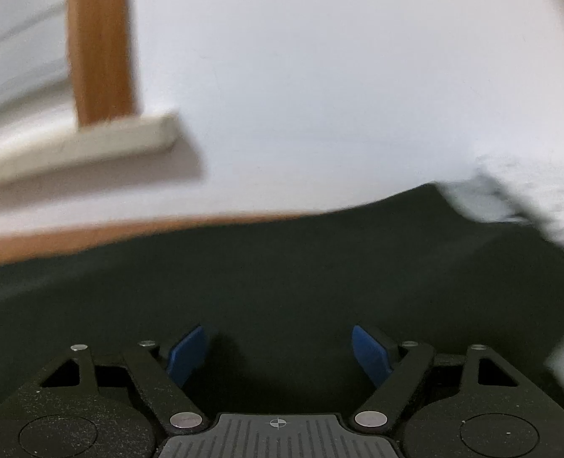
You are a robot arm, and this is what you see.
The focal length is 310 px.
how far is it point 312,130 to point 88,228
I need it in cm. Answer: 27.3 centimeters
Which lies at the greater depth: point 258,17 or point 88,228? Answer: point 88,228
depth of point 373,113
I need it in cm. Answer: 28.7 centimeters
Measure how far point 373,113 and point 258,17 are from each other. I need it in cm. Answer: 14.5 centimeters
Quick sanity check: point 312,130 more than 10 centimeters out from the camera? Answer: yes
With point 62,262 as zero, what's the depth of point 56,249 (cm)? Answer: 7.1 centimeters
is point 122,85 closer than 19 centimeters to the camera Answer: no
